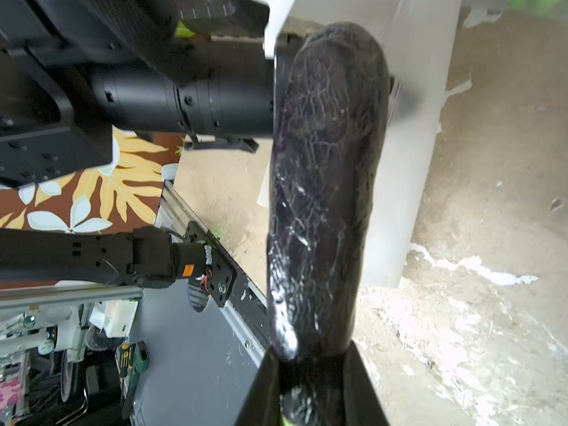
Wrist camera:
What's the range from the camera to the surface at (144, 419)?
Approximately 0.688 m
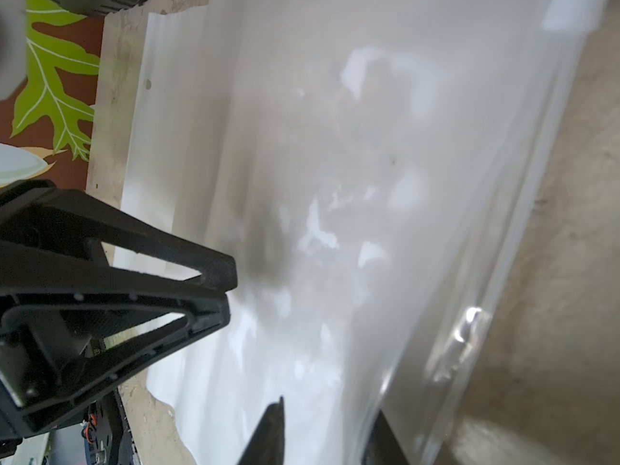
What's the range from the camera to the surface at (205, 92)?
Approximately 0.207 m
